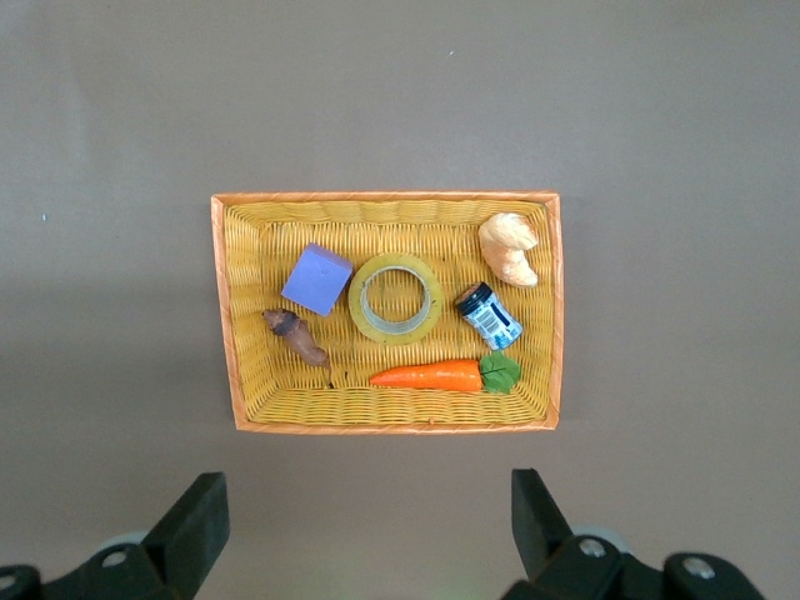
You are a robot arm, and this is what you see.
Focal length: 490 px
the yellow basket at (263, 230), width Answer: 39.3 centimetres
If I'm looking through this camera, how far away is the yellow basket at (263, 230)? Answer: 59.4 centimetres
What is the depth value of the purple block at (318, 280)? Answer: 55.1 centimetres
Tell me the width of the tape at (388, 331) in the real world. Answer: 11.4 centimetres
